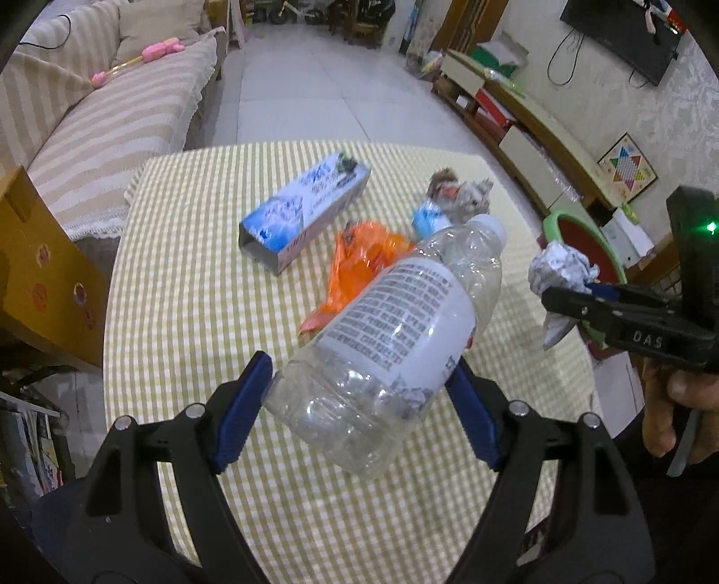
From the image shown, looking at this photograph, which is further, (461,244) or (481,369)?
(481,369)

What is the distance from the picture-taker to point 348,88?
1.40 metres

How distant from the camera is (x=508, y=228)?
0.34 metres

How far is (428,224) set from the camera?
234 millimetres

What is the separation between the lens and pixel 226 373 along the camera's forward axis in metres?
0.18

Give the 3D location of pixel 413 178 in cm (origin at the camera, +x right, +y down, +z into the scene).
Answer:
(7.2, -13.6, 34.1)

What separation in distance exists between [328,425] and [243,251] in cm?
19.8

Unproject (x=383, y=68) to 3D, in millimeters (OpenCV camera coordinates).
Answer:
(203, -1770, 1782)

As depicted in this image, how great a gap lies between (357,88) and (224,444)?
6.066 feet

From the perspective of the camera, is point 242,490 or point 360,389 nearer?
point 360,389

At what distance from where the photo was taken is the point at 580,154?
36.48 inches

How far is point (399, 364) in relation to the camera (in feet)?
0.27

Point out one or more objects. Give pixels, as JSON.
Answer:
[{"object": "clear plastic bottle", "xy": [396, 333]}]

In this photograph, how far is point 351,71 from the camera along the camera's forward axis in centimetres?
159.8

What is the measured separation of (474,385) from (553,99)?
1931mm

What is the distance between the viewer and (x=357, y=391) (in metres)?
0.08

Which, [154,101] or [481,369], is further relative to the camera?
[154,101]

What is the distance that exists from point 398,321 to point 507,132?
1583 millimetres
